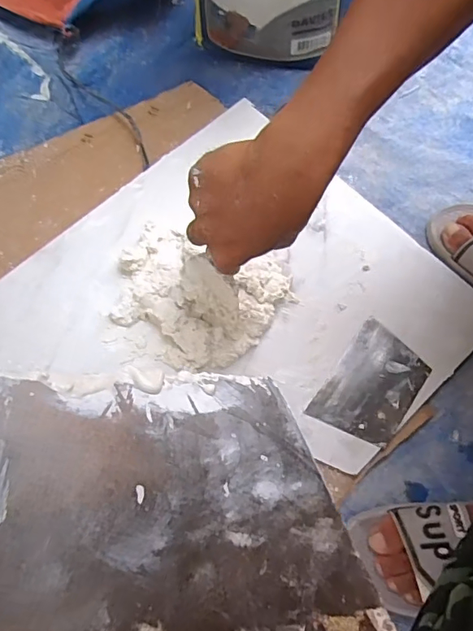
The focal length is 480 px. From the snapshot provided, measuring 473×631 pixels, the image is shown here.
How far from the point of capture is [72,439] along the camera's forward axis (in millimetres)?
113

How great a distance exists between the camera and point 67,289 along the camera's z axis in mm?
623

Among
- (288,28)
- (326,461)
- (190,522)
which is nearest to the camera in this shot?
(190,522)

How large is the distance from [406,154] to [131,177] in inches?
16.13

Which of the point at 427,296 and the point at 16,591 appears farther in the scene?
the point at 427,296

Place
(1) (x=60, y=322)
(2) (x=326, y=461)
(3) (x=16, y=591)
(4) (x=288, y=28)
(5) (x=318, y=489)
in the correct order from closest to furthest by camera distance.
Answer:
(3) (x=16, y=591), (5) (x=318, y=489), (2) (x=326, y=461), (1) (x=60, y=322), (4) (x=288, y=28)

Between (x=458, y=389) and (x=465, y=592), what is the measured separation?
0.312m

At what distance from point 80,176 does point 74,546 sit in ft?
2.286

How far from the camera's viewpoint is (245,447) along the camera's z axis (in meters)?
0.146

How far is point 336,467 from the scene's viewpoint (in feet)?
1.796

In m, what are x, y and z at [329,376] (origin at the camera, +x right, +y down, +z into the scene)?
(0.113, 0.073, 0.580)

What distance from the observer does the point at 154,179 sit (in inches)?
26.96

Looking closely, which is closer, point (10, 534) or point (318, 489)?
point (10, 534)

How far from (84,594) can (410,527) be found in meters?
0.493

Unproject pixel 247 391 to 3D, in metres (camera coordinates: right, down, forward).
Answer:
(0.004, 0.027, 0.169)

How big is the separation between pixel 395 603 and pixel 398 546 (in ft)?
0.203

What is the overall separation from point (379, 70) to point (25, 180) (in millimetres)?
576

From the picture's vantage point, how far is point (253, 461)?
0.143 metres

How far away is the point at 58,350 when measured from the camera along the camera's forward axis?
59.5 cm

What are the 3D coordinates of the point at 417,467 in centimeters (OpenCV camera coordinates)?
(21.3, 17.9, 56.3)

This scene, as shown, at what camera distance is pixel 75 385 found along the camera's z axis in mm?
125

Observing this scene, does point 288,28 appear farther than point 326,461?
Yes

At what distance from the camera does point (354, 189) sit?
690 millimetres
